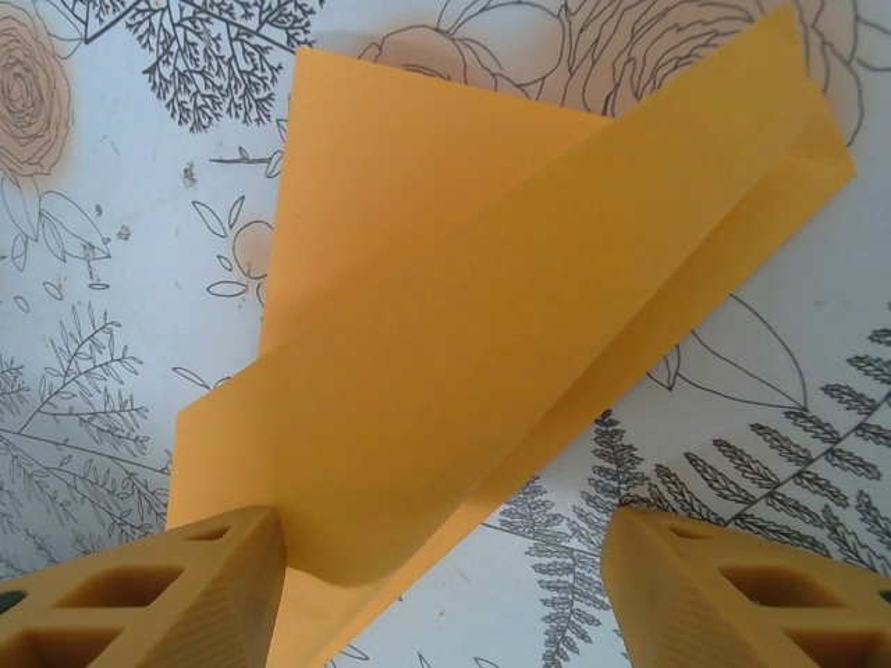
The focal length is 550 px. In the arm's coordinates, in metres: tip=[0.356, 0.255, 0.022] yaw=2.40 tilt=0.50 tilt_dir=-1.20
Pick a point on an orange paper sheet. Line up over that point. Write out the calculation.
Orange paper sheet: pixel (490, 258)
Going straight down, the gripper lands at: (450, 532)
Gap right in the image ~ 0.008 m
Gap up in the image ~ 0.047 m
Image right, in the arm's axes = (cos(yaw), sin(yaw)) = (cos(2.40), sin(2.40)) = (-0.737, 0.675)
Image up, in the arm's axes = (-sin(yaw), cos(yaw)) = (-0.675, -0.737)
Move = gap right * image right + gap up * image up = 0.008 * (-0.737, 0.675) + 0.047 * (-0.675, -0.737) = (-0.038, -0.029) m
New position = tip + move = (0.356, 0.255) + (-0.038, -0.029) = (0.318, 0.226) m
Length of the move = sqrt((-0.038)**2 + (-0.029)**2) = 0.048 m
Lined up to begin with (within 0.02 m)? 0.048 >= 0.02, so no
